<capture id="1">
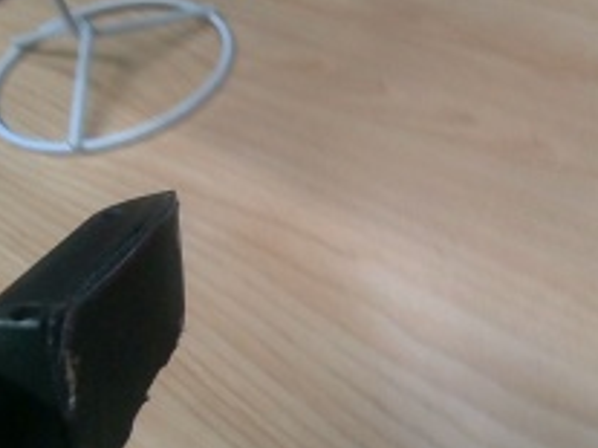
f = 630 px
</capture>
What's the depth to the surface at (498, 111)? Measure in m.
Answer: roughly 0.290 meters
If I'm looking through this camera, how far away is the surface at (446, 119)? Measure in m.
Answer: roughly 0.292 meters
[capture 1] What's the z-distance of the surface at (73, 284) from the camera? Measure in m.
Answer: roughly 0.072 meters
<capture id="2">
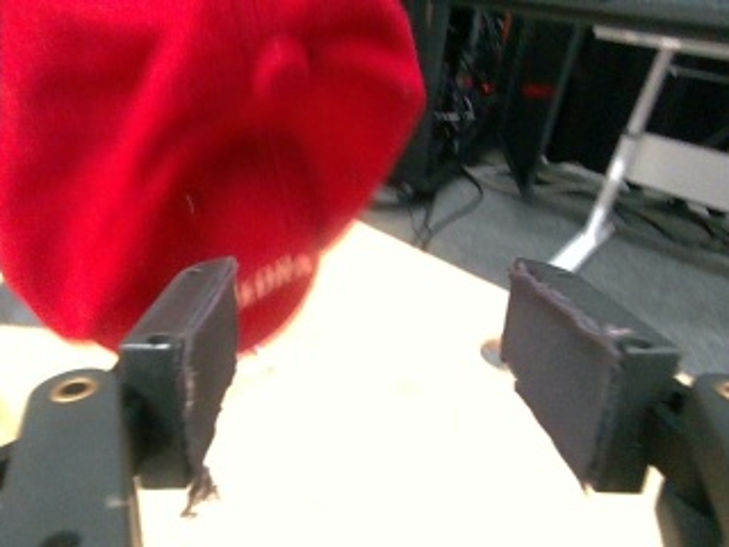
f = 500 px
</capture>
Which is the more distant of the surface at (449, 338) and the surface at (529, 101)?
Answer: the surface at (529, 101)
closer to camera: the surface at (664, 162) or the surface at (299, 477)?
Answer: the surface at (299, 477)
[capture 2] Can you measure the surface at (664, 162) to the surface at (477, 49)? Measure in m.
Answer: roughly 0.814 meters
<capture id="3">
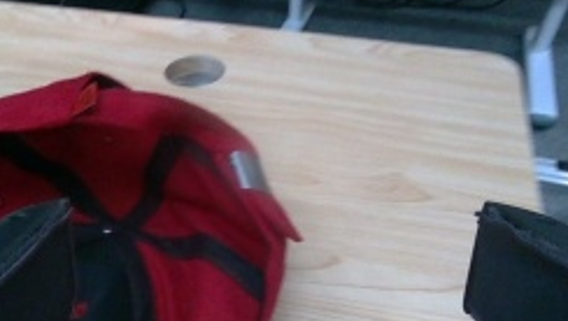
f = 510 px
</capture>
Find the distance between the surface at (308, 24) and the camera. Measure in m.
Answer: roughly 1.810 meters
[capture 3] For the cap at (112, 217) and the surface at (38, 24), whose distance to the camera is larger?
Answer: the surface at (38, 24)
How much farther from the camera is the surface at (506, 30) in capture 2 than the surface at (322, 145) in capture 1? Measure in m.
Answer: 1.619 meters
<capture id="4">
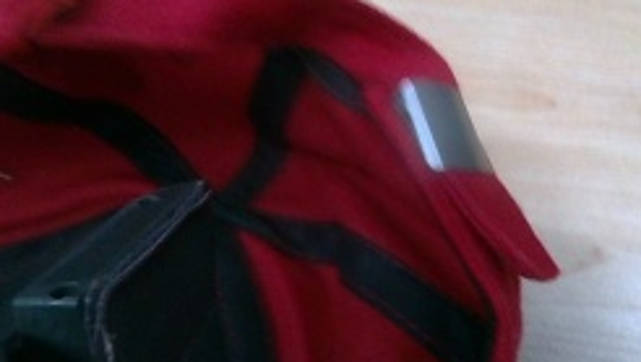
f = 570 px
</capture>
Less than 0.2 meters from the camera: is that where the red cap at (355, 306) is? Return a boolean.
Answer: true
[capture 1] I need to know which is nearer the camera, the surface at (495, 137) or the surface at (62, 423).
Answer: the surface at (62, 423)
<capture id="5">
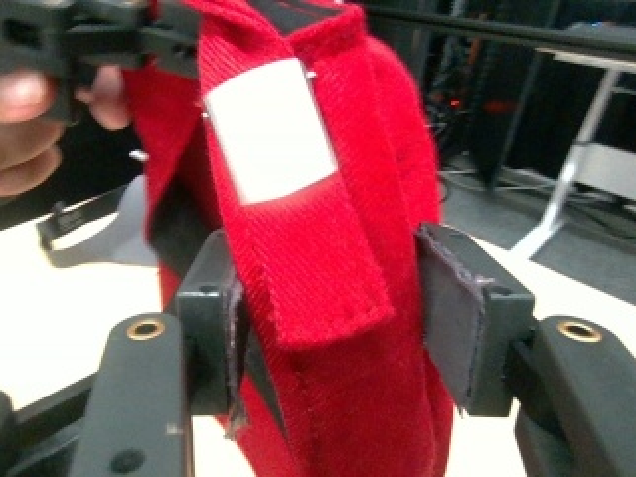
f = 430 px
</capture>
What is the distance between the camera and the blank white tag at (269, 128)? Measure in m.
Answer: roughly 0.096 meters
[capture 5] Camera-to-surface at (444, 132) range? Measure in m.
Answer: roughly 2.050 meters
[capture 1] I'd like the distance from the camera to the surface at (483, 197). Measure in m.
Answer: roughly 0.258 meters
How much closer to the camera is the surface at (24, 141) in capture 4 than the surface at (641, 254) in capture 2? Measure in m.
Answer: 1.539 meters
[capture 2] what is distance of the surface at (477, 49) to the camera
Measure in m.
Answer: roughly 1.943 meters
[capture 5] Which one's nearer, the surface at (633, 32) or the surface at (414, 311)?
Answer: the surface at (414, 311)
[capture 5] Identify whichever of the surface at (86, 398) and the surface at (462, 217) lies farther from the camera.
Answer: the surface at (462, 217)
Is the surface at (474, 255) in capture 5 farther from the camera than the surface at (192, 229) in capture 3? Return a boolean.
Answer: false
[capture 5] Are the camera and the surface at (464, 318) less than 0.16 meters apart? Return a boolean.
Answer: true
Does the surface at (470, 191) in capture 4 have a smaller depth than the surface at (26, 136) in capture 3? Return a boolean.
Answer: true
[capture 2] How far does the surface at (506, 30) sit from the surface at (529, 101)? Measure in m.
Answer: roughly 0.359 meters
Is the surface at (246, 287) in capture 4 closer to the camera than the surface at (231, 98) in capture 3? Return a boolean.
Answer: true
